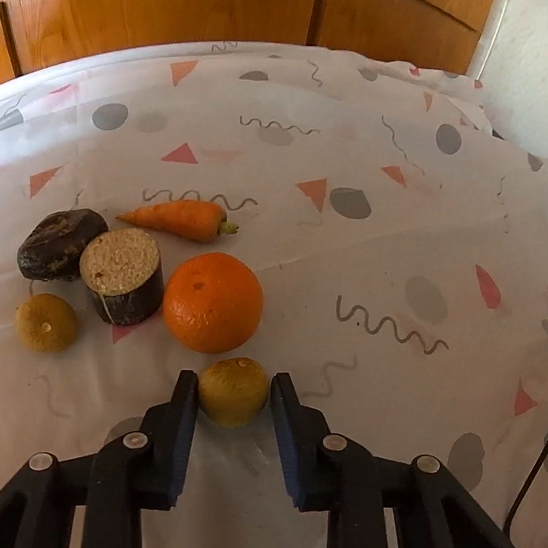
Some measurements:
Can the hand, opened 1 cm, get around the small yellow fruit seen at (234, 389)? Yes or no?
No
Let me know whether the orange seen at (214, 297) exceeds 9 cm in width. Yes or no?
No
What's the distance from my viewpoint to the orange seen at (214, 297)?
10.7 cm
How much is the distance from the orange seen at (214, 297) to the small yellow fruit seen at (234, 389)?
3.2 cm
